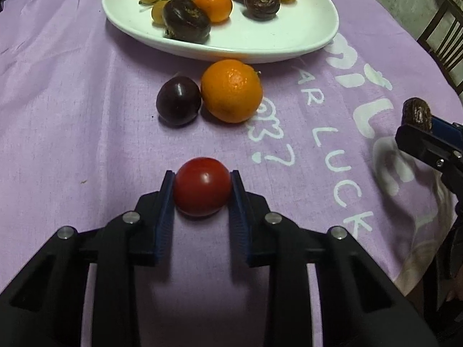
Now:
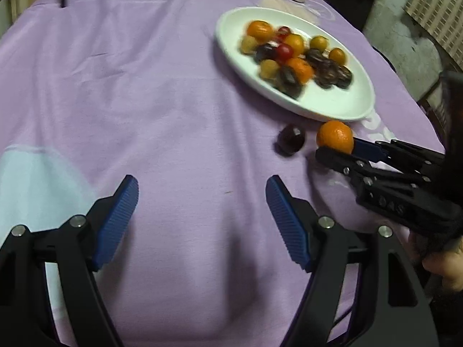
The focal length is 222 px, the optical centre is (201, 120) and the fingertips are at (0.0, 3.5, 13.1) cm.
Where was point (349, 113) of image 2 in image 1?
[297, 46]
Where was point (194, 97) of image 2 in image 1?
[73, 70]
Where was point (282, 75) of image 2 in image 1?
[167, 13]
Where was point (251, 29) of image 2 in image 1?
out of view
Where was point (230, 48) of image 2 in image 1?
[123, 2]
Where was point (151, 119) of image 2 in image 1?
[25, 106]
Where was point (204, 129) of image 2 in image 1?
[72, 106]
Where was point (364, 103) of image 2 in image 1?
[321, 30]
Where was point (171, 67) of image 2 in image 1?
[62, 44]
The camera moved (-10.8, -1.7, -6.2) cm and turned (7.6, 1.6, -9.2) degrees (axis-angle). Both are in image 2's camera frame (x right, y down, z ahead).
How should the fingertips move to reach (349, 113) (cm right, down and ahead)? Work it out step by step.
In image 1: (297, 46)
Lens distortion: too large to triangulate
Depth by eye ≈ 24.4 cm
Right of the camera ≈ 19.4 cm
Down from the camera ≈ -0.8 cm
Offset = (right, down, depth) - fingertips = (19.4, -0.8, 24.4) - (0.0, 3.5, 13.1) = (19.4, -4.3, 11.3) cm
Between the fingers? no
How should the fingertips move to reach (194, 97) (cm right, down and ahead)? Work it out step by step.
In image 1: (73, 70)
Lens distortion: too large to triangulate
Depth by eye ≈ 23.5 cm
Right of the camera = (x - centre x) × depth / focal length = (194 - 201) × 23.5 / 222 = -0.7 cm
Down from the camera = (y - centre y) × depth / focal length = (97 - 120) × 23.5 / 222 = -2.4 cm
Offset = (right, down, depth) - fingertips = (-0.7, -2.4, 23.5) - (0.0, 3.5, 13.1) = (-0.7, -5.9, 10.4) cm
Between the fingers? no
